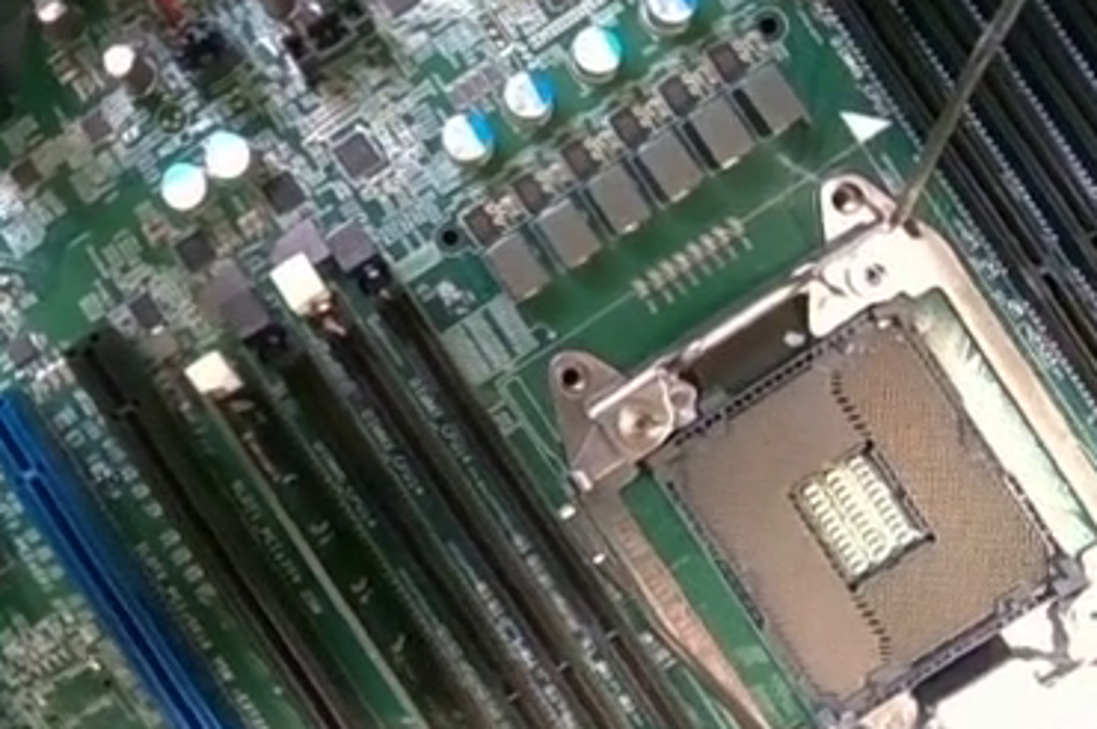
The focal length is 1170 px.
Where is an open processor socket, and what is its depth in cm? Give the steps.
Location: (870, 508)
Opposite edges: (680, 647), (1057, 405)
Apparent size = √((1057 - 680)² + (647 - 405)²) = 448 px
Real size ≈ 7.8 cm
Depth = focal length · real size / apparent size = 1170 · 7.8 / 448 = 20.4 cm
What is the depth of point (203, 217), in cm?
21.0
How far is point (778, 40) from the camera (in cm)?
20.3
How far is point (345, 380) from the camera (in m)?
0.209
